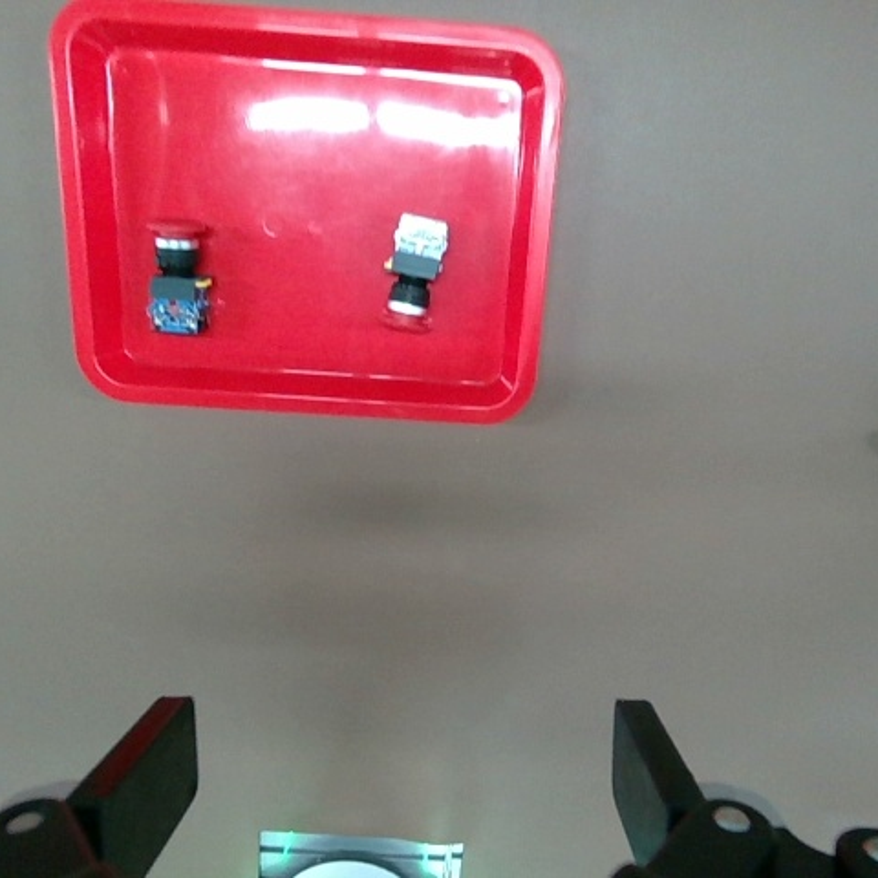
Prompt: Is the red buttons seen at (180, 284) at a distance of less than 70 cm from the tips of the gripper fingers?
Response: Yes

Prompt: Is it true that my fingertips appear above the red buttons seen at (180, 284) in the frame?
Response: No

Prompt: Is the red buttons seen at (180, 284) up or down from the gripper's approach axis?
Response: Up

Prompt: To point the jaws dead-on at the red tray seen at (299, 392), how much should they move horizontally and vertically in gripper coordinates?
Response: Left: 10 cm, up: 7 cm

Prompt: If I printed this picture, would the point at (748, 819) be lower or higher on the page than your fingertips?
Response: Lower

